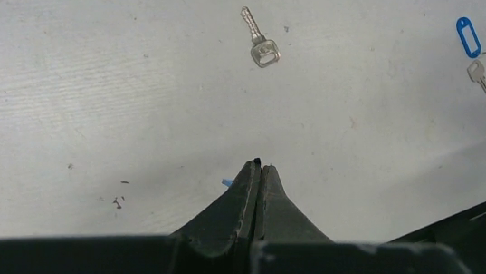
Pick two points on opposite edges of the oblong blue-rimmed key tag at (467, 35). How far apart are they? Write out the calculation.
Actual size ≈ 4.8 cm
Opposite edges: (460, 18), (476, 57)
Apparent size = √((476 - 460)² + (57 - 18)²) = 42 px
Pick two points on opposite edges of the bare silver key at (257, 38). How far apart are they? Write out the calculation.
Actual size ≈ 5.3 cm
Opposite edges: (242, 7), (270, 63)
Apparent size = √((270 - 242)² + (63 - 7)²) = 63 px
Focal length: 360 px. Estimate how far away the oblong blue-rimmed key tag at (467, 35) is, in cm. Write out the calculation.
Distance = focal length · actual size / apparent size = 360 · 4.8 / 42 = 41.1 cm
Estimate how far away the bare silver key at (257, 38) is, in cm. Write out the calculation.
Distance = focal length · actual size / apparent size = 360 · 5.3 / 63 = 30.3 cm
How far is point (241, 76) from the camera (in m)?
0.301
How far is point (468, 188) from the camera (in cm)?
40.0
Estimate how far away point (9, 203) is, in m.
0.238
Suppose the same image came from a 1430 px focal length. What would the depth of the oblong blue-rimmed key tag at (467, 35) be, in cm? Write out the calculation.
Distance = focal length · actual size / apparent size = 1430 · 4.8 / 42 = 163.4 cm
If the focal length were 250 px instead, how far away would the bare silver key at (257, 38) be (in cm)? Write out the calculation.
Distance = focal length · actual size / apparent size = 250 · 5.3 / 63 = 21.0 cm
